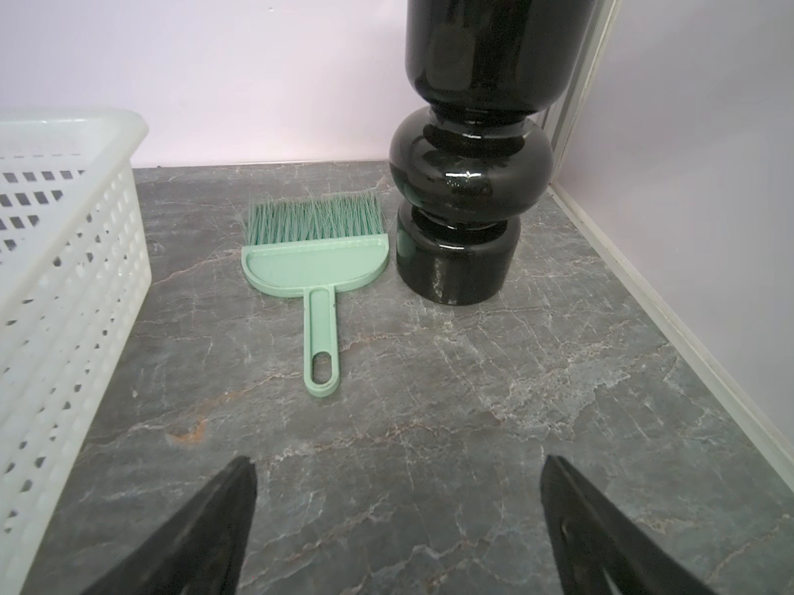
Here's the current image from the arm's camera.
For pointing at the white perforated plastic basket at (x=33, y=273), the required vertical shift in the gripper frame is up.
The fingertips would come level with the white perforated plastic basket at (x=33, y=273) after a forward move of 4.3 centimetres.
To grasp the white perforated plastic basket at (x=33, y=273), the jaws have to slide left.
